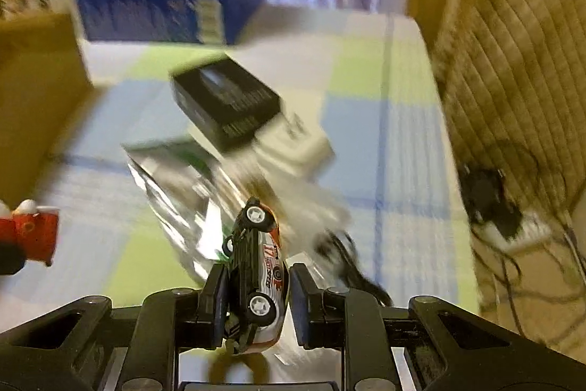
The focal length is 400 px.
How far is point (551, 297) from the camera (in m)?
0.584
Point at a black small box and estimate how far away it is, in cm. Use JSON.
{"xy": [227, 103], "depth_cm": 41.1}
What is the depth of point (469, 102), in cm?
64.2
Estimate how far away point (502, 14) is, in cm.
53.7
